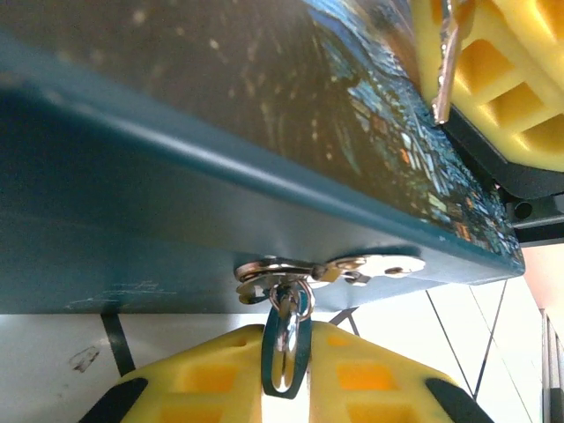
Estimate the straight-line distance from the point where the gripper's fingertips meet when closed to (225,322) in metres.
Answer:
0.02

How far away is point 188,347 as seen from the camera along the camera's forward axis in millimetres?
98

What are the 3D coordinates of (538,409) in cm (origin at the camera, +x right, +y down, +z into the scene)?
(24.4, 18.5, 32.6)

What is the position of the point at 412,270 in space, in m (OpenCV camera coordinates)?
(0.025, 0.011, 0.065)

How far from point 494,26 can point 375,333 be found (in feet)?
0.47

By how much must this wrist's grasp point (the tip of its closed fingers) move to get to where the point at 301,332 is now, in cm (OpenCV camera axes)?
(0.3, -0.9, -1.9)

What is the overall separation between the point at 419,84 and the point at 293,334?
66mm

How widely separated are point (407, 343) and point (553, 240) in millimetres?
100

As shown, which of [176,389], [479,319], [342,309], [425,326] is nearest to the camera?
[176,389]

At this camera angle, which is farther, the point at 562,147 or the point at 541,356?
the point at 541,356

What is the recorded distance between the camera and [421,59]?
77 millimetres

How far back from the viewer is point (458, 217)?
68mm

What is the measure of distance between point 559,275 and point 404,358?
629 mm

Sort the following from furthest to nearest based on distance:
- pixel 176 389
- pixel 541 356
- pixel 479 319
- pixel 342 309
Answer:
pixel 541 356
pixel 479 319
pixel 342 309
pixel 176 389

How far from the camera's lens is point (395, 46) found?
8.0 cm

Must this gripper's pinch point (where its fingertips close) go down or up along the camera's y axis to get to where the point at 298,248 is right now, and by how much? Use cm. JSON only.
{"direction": "up", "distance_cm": 2.9}

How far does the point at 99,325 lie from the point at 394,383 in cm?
6.8

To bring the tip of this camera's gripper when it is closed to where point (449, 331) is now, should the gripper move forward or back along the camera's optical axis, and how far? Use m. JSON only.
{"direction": "forward", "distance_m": 0.146}

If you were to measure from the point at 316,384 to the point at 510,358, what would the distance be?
346mm

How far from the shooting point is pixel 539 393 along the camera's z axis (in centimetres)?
35.3

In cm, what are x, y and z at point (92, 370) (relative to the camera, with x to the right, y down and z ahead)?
(-4.3, 3.6, 7.9)

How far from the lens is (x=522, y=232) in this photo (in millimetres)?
123

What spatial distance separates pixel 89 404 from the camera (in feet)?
0.25

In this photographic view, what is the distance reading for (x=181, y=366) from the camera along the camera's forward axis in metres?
0.07

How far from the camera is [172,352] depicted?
9.4cm

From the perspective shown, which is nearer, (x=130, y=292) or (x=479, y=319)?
(x=130, y=292)
